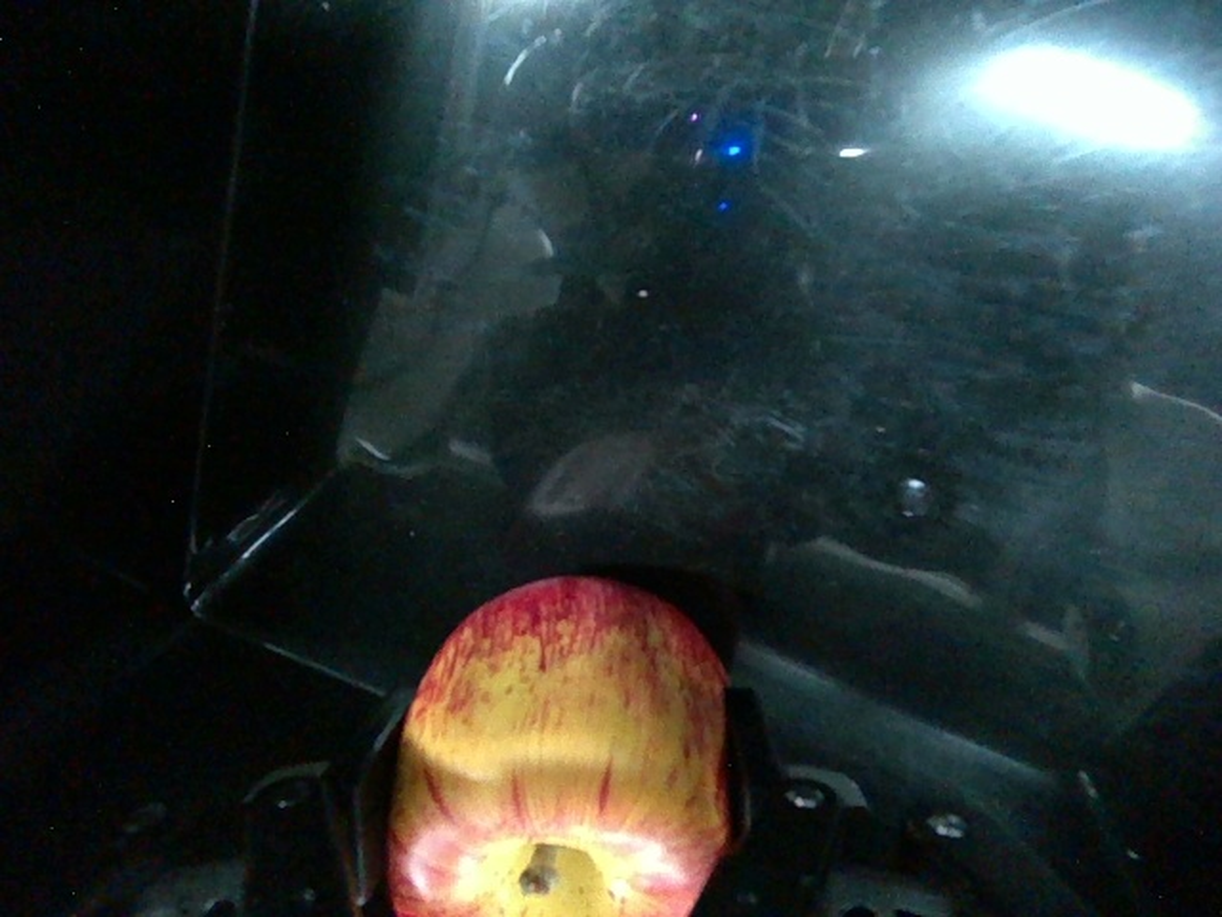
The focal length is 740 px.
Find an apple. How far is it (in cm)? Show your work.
Pixel: (562, 774)
Endpoints: (401, 746), (722, 746)
Apparent size = 722 - 401 = 321 px
Real size ≈ 5.6 cm
Depth = focal length · real size / apparent size = 740 · 5.6 / 321 = 12.9 cm
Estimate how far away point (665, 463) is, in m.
0.153
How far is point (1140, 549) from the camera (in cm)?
14.1
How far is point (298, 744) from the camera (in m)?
0.178
